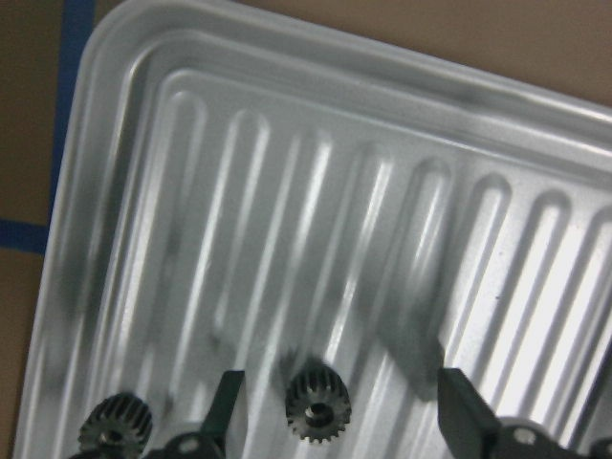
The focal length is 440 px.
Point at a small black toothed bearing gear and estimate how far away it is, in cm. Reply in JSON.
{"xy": [317, 404], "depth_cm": 14.5}
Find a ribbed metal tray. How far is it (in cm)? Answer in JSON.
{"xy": [288, 190], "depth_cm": 14.3}
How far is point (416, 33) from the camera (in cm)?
13.6
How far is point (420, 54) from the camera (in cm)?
13.3
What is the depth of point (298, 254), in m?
0.146
